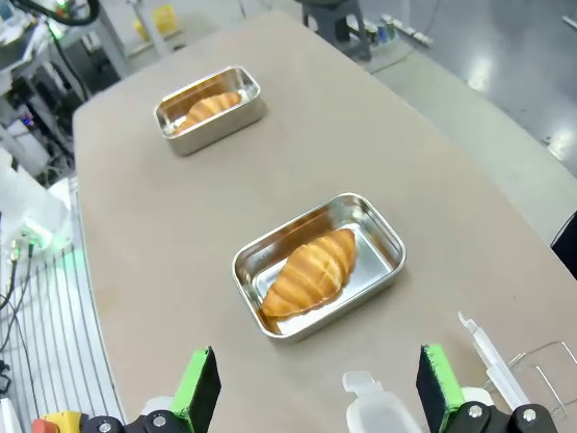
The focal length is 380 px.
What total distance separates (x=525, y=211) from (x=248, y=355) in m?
1.47

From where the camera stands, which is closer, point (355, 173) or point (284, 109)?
point (355, 173)

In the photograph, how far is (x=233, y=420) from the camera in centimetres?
38.5

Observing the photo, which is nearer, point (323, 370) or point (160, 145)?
point (323, 370)

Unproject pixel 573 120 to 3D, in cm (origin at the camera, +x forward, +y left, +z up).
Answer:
(163.4, -158.7, 56.3)

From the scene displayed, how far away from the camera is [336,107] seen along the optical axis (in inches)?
25.18

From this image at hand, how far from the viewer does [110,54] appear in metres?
1.90

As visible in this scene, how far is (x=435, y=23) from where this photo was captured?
2319 millimetres

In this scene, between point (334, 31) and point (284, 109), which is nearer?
point (284, 109)

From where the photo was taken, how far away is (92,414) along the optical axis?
0.54 metres

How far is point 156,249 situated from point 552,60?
266.4 cm

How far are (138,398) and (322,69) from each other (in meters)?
0.66

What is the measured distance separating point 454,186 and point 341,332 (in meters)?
0.27

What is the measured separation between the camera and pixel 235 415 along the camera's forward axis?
1.269 feet

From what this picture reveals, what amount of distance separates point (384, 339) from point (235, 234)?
0.25 metres

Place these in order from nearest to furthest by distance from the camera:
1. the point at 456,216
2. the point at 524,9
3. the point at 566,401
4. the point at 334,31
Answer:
1. the point at 566,401
2. the point at 456,216
3. the point at 334,31
4. the point at 524,9

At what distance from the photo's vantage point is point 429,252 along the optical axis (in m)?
0.46

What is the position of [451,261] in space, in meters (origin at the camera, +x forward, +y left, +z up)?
(0.442, -0.206, -0.054)

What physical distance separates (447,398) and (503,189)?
5.508ft

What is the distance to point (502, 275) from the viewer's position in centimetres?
41.5

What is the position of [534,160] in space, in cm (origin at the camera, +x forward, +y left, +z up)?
(154.8, -119.5, 29.0)

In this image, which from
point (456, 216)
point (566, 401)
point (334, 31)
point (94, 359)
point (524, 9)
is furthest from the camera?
point (524, 9)

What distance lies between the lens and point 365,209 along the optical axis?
0.46 metres
